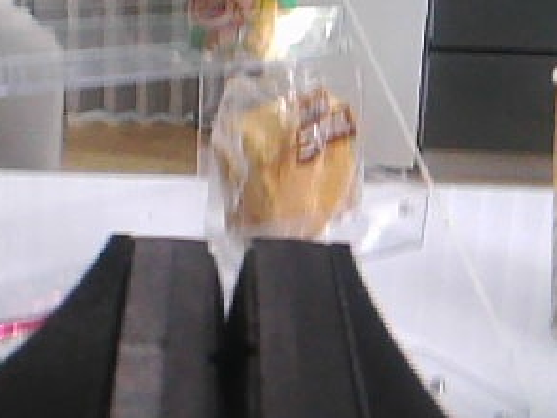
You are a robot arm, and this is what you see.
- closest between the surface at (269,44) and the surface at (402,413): The surface at (402,413).
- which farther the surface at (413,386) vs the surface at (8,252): The surface at (8,252).
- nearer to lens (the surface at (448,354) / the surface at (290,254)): The surface at (290,254).
